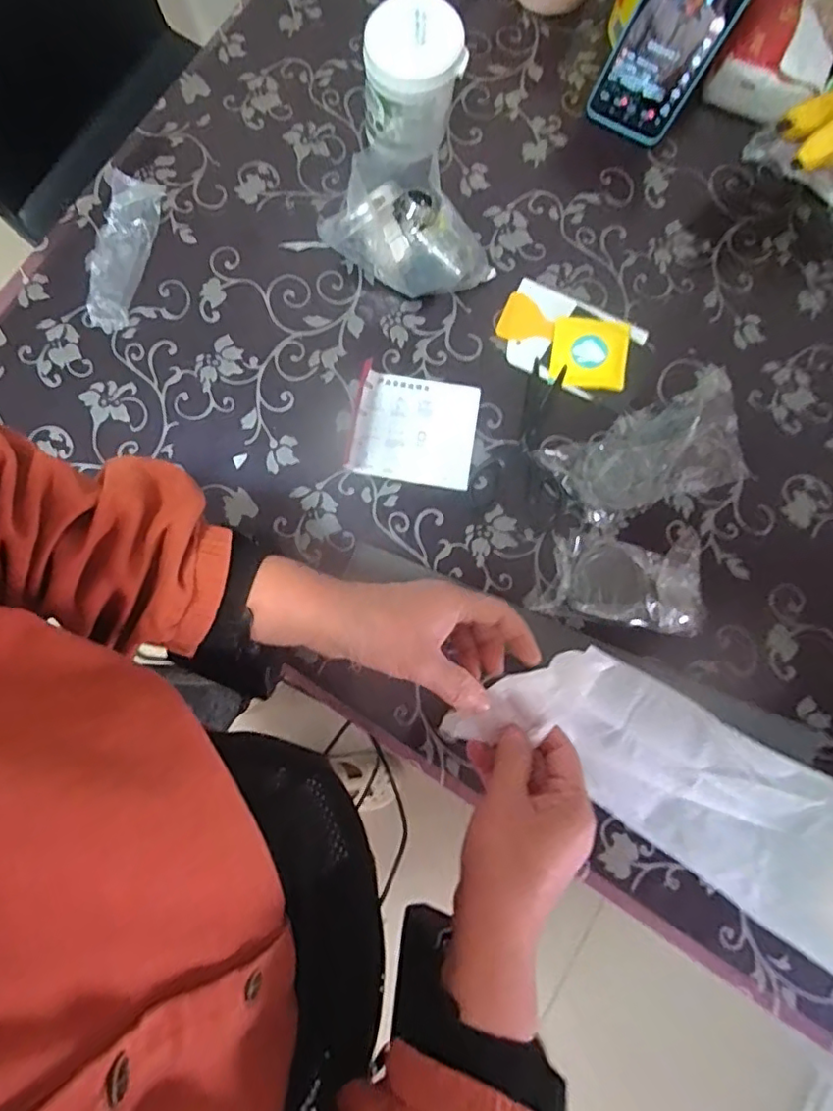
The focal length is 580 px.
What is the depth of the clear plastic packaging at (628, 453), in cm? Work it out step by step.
Endpoints: (540, 466), (729, 378)
Physical size ≈ 18.0 cm
Apparent size = √((729 − 540)² + (466 − 378)²) = 208 px
Distance from the camera = focal length × physical size ÷ apparent size = 580 × 18.0 ÷ 208 = 50.2 cm
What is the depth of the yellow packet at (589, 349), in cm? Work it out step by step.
Endpoints: (550, 354), (629, 354)
Physical size ≈ 7.2 cm
Apparent size = 629 − 550 = 79 px
Distance from the camera = focal length × physical size ÷ apparent size = 580 × 7.2 ÷ 79 = 52.9 cm
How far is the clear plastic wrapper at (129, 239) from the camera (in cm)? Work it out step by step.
Endpoints: (134, 178), (106, 333)
Physical size ≈ 15.2 cm
Apparent size = √((134 − 106)² + (333 − 178)²) = 158 px
Distance from the camera = focal length × physical size ÷ apparent size = 580 × 15.2 ÷ 158 = 55.8 cm
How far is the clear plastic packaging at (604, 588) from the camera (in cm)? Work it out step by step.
Endpoints: (525, 601), (704, 607)
Physical size ≈ 15.0 cm
Apparent size = √((704 − 525)² + (607 − 601)²) = 179 px
Distance from the camera = focal length × physical size ÷ apparent size = 580 × 15.0 ÷ 179 = 48.6 cm
